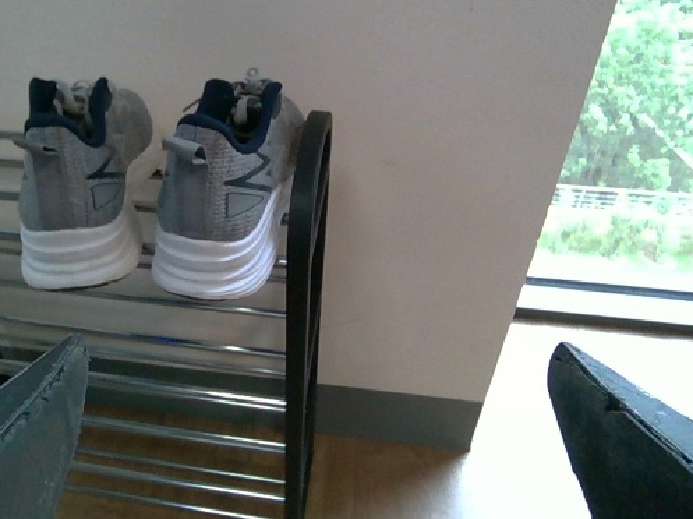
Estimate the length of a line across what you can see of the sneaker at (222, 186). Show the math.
True size ~ 15.2 cm
Opposite edges: (202, 297), (242, 83)
Size in the image = sqrt((242 - 202)**2 + (297 - 83)**2) = 218 px
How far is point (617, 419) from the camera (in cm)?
8.1
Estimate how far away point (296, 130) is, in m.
0.40
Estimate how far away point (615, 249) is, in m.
1.08
